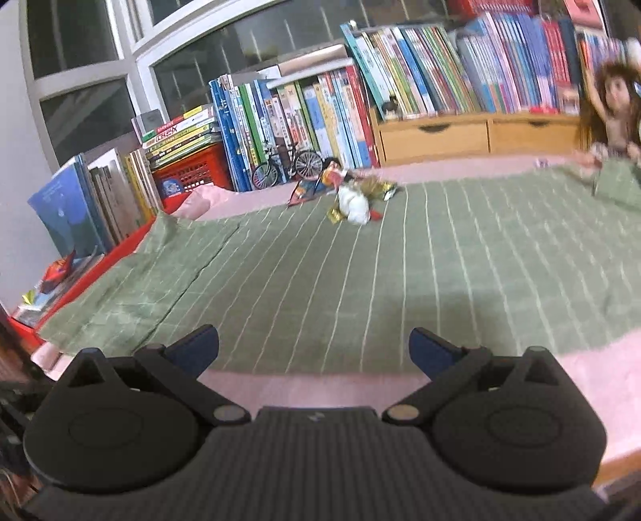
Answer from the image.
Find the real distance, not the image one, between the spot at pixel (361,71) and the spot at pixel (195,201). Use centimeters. around 48.1 cm
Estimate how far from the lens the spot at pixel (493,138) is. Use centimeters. around 50.5 cm
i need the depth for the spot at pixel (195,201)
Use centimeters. around 66.1 cm
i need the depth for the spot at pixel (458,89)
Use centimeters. around 52.8 cm
